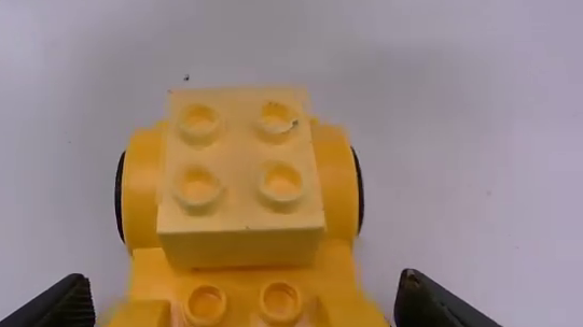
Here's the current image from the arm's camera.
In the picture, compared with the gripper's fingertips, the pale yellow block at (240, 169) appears higher.
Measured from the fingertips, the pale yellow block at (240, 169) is 0.030 m away.
